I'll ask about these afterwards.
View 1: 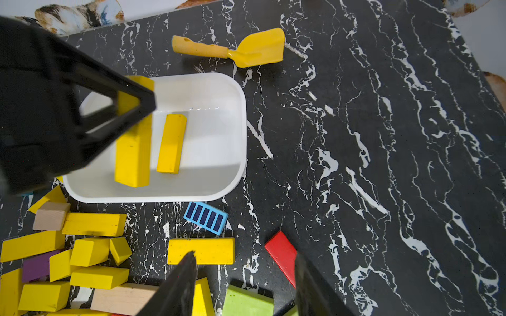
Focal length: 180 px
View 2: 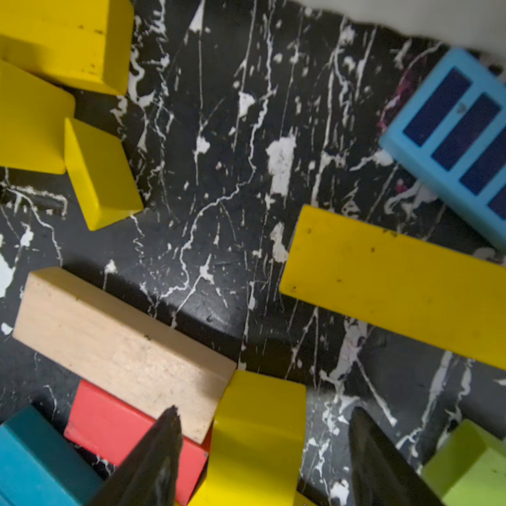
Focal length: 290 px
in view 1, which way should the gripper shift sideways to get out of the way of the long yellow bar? right
